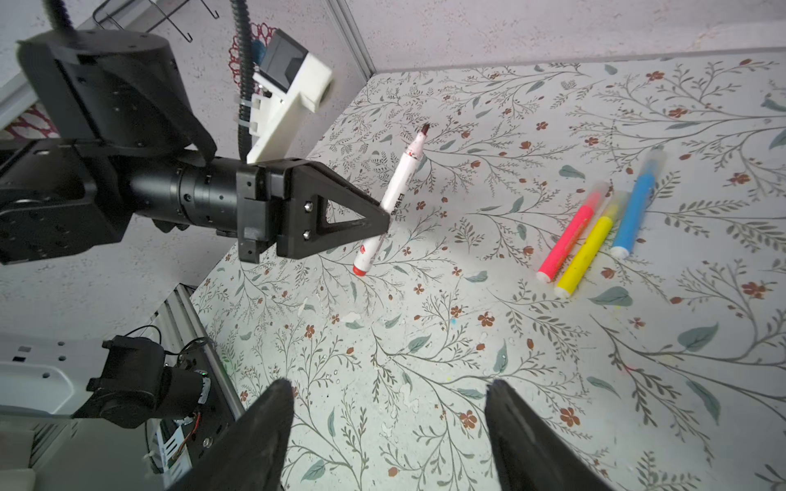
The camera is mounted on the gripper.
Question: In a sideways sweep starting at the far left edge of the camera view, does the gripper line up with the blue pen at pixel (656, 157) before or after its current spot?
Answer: after

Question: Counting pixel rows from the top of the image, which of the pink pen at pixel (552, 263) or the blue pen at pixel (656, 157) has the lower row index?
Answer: the blue pen

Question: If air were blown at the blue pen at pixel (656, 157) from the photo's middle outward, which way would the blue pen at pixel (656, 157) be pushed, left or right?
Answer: right

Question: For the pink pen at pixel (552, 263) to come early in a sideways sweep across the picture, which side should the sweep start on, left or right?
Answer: right

